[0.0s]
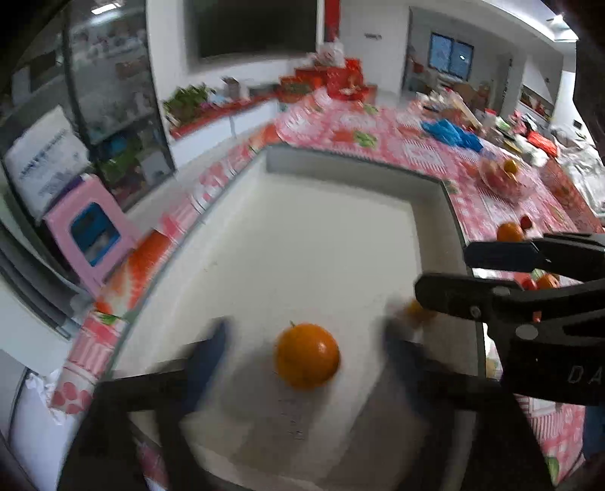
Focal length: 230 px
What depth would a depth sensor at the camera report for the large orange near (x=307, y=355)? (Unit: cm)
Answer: 10.5cm.
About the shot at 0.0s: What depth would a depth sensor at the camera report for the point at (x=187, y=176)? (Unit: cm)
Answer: 130.1cm.
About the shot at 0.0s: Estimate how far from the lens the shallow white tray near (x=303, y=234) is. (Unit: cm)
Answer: 20.5cm.
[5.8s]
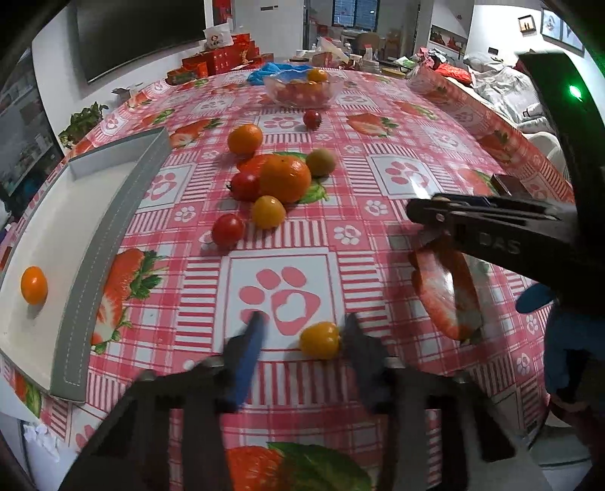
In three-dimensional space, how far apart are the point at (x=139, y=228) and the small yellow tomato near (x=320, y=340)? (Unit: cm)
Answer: 17.7cm.
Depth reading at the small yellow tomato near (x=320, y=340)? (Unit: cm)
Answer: 10.8cm.
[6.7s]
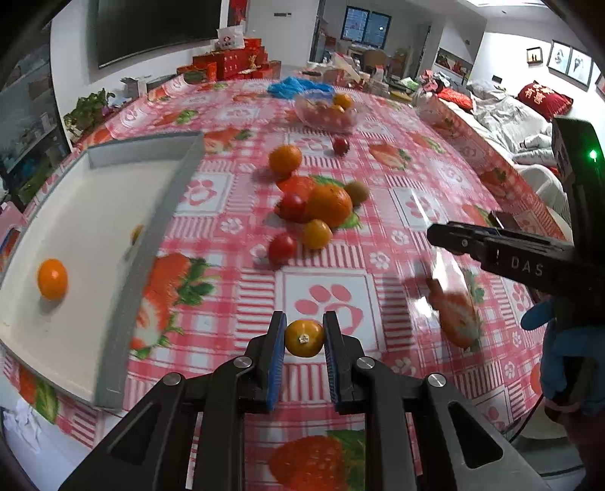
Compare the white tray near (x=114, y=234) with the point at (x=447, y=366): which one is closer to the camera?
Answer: The point at (x=447, y=366).
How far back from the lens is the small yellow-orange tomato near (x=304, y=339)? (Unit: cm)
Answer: 10.5cm.
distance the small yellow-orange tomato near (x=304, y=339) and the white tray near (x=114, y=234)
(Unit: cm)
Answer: 20.4cm.
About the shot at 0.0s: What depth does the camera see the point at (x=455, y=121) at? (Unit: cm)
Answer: 79.2cm.
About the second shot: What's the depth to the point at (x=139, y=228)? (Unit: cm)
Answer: 16.7cm.
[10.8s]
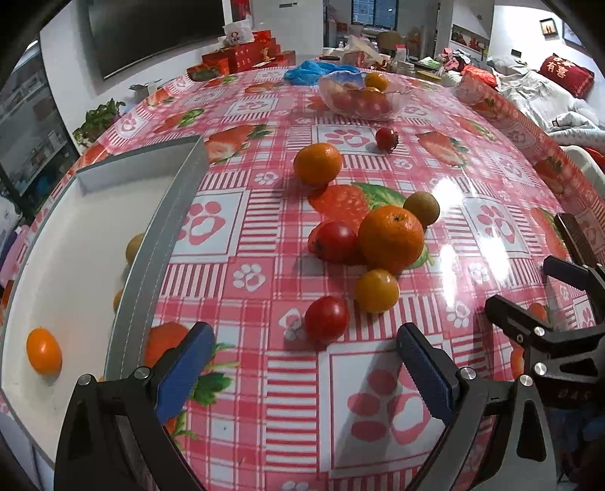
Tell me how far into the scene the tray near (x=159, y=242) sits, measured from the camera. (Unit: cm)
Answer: 12.8cm.
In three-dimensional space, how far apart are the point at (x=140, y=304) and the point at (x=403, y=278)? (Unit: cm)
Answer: 15.6cm.
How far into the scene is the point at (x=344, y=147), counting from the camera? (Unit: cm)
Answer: 21.7cm.
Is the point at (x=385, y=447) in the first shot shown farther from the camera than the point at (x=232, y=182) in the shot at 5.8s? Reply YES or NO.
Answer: NO.
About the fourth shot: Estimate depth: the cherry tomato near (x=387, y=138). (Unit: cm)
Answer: 20.3cm.
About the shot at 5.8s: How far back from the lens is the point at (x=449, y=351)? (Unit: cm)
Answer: 11.6cm.
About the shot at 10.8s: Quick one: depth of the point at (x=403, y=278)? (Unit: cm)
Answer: 13.4cm.
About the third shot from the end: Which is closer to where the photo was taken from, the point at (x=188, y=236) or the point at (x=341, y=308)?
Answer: The point at (x=341, y=308).
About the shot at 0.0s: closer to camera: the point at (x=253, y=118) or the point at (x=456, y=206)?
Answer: The point at (x=456, y=206).
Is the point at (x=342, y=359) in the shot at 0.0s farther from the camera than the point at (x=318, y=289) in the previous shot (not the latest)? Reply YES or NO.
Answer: NO.
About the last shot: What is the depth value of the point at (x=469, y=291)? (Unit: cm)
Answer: 12.6cm.
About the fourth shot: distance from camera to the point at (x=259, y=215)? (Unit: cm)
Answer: 16.5cm.
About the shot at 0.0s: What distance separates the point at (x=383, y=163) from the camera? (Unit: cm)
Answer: 23.7cm.
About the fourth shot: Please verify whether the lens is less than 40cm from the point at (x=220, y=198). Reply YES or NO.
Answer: YES.
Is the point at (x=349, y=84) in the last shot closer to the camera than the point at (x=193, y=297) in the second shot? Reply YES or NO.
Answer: NO.
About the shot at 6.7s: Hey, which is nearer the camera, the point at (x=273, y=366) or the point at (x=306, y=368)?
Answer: The point at (x=273, y=366).
